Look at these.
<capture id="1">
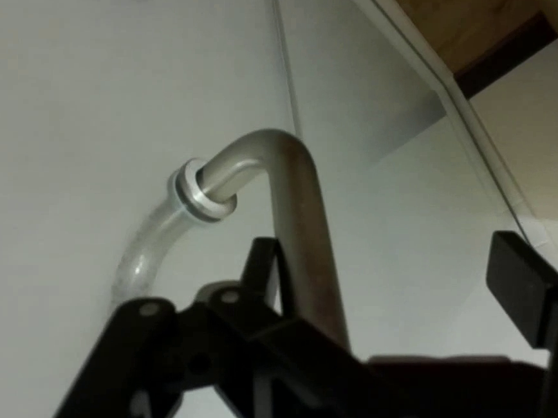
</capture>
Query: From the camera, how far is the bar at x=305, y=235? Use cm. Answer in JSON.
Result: {"result_cm": 15.5}
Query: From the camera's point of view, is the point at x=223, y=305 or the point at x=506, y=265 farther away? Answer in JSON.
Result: {"result": "point at x=506, y=265"}
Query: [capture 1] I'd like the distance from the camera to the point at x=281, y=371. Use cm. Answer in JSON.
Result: {"result_cm": 8.9}
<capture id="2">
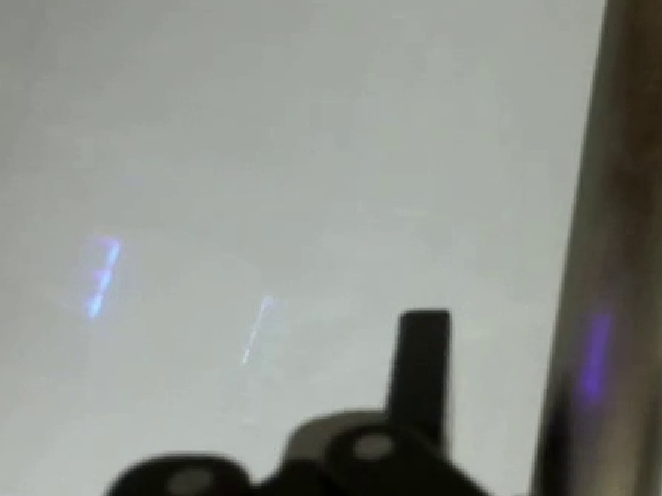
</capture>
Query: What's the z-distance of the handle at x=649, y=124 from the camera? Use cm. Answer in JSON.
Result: {"result_cm": 17.1}
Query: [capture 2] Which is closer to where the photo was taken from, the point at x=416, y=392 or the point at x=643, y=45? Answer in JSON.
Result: {"result": "point at x=416, y=392"}
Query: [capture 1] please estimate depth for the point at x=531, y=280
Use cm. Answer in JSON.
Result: {"result_cm": 13.4}
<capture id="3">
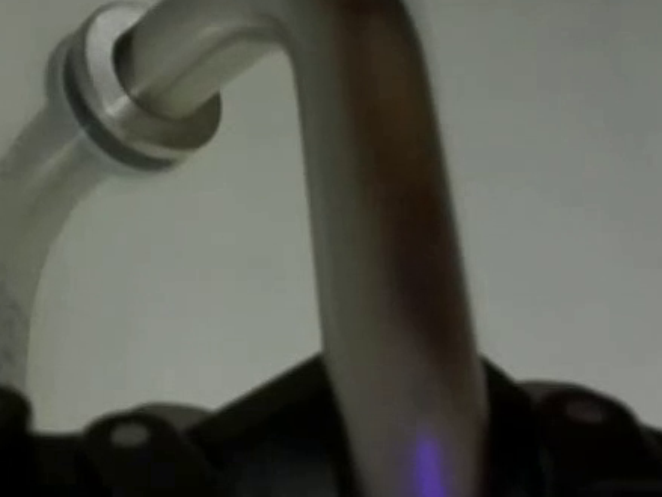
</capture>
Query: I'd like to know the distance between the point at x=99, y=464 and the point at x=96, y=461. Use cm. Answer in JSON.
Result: {"result_cm": 0.1}
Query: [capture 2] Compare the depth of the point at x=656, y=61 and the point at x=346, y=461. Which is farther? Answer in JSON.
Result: {"result": "point at x=656, y=61"}
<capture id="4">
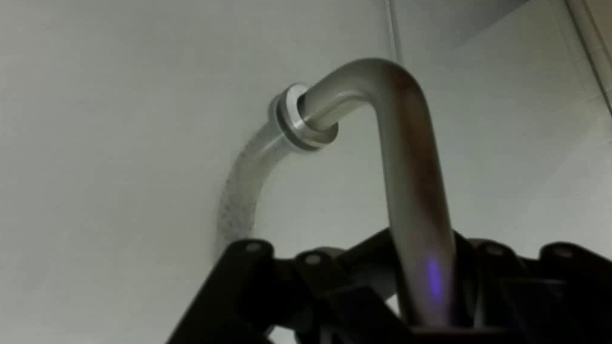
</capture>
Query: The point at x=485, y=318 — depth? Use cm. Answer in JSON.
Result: {"result_cm": 10.7}
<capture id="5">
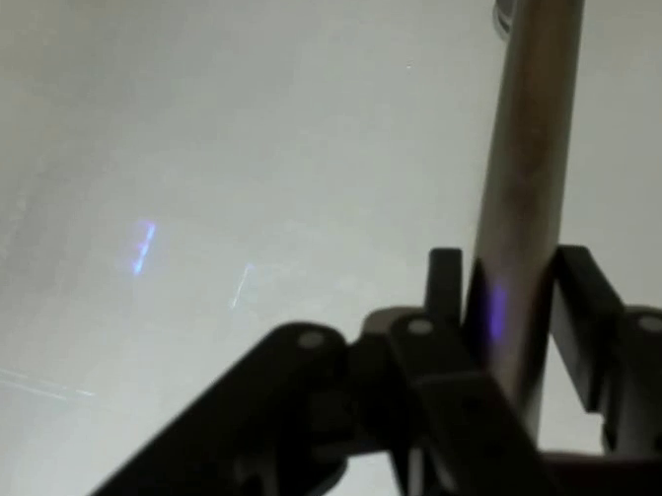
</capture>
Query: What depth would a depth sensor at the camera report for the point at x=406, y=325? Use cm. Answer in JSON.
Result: {"result_cm": 13.0}
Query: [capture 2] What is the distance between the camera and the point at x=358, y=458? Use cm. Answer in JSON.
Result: {"result_cm": 11.9}
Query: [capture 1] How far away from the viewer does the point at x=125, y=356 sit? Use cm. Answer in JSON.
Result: {"result_cm": 9.6}
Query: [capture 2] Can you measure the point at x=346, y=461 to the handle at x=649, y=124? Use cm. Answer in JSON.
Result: {"result_cm": 8.4}
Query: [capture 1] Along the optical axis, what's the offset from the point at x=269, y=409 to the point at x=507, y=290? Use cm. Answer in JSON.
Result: {"result_cm": 5.0}
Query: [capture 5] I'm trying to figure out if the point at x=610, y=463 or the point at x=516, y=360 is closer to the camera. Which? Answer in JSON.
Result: {"result": "point at x=610, y=463"}
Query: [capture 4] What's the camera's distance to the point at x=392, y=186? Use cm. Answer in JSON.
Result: {"result_cm": 13.8}
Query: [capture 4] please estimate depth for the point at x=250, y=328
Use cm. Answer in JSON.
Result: {"result_cm": 9.4}
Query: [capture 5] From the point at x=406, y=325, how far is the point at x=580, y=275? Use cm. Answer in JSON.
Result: {"result_cm": 4.5}
